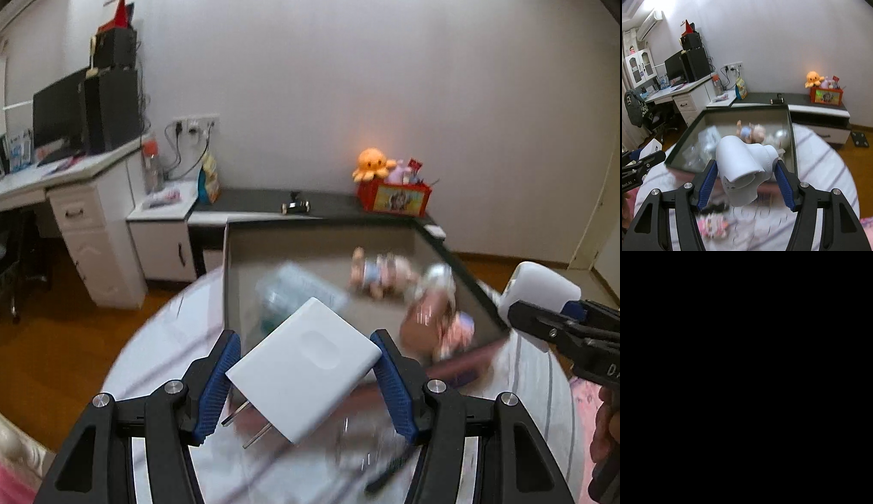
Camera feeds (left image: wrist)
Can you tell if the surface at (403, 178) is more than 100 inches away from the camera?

No.

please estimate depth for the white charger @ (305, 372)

The depth of the white charger @ (305, 372) is 3.5 inches.

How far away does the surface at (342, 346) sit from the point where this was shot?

Seen from the camera, the surface at (342, 346) lies at a depth of 3.8 inches.

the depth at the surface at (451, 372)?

Relative to the camera, the surface at (451, 372) sits at a depth of 7.9 inches.

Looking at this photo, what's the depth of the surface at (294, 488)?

The surface at (294, 488) is at a depth of 5.3 inches.

